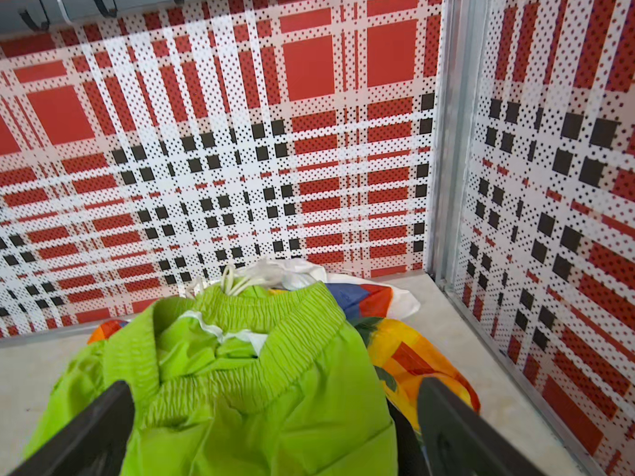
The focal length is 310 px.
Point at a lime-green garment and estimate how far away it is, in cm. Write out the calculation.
Position in the image: (271, 427)
Opposite edges: (52, 393), (383, 393)
Span in the image = 383 − 52 = 331 px
Physical span ≈ 29.0 cm
Distance = focal length × physical span / span in the image = 310 × 29.0 / 331 = 27.2 cm
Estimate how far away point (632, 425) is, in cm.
28.0
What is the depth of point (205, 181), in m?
0.504
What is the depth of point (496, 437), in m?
0.070
